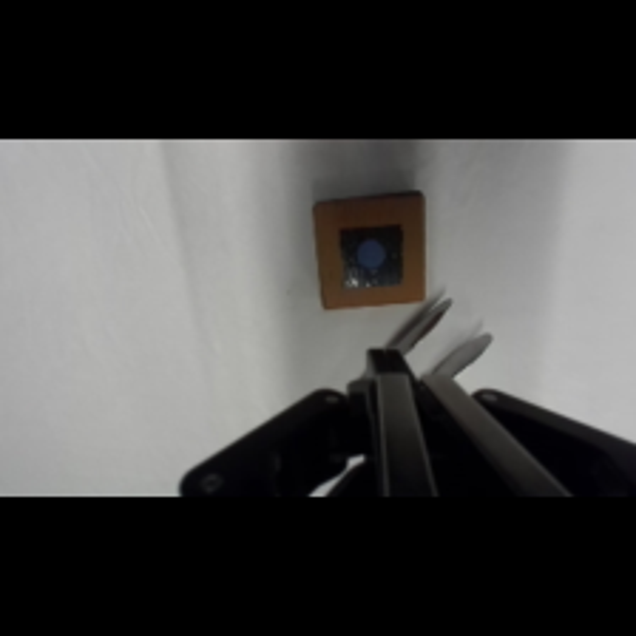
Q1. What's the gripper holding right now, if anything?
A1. Nothing

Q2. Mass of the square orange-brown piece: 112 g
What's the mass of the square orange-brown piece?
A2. 112 g

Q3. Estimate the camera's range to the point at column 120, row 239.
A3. 32.3 cm

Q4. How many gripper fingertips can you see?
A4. There are two fingertips in view.

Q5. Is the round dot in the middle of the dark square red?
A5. No, it's blue

